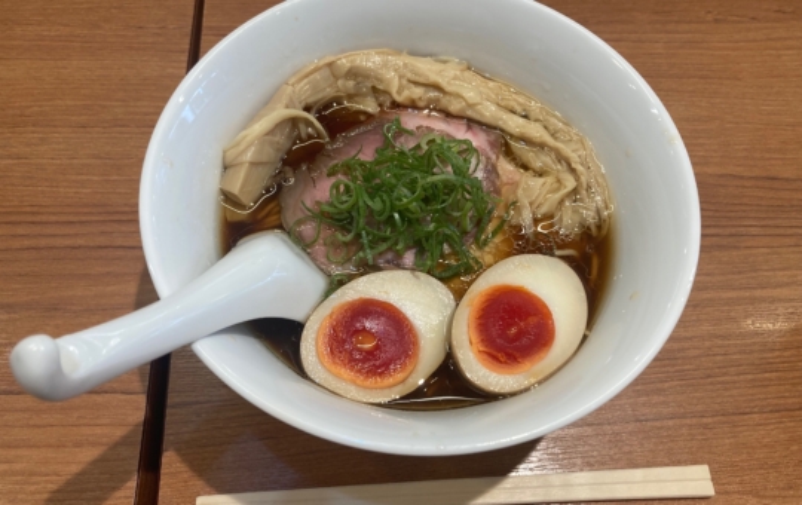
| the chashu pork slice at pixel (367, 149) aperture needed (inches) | 2.4 |
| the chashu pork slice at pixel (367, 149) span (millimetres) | 91 |
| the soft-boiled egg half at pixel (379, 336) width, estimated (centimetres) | 4.3 |
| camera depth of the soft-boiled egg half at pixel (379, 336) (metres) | 0.261 |
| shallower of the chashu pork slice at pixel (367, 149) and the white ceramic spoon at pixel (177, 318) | white ceramic spoon |
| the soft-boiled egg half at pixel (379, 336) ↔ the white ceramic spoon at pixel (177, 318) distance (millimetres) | 70 |
